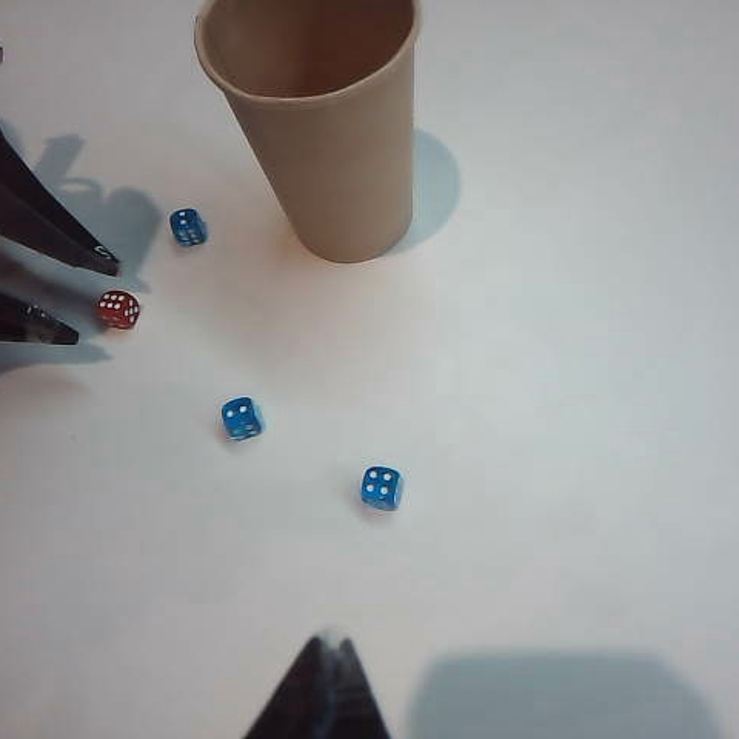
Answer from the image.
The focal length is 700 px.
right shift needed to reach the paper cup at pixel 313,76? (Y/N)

N

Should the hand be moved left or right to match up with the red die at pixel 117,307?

left

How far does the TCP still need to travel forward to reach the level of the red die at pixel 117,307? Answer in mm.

190

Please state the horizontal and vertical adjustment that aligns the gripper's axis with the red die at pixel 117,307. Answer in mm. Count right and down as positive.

[-107, 46]

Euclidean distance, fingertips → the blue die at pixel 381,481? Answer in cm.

13.8

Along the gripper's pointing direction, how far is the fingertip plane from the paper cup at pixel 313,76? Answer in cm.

23.1

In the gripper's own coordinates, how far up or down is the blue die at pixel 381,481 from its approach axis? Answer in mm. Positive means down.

73

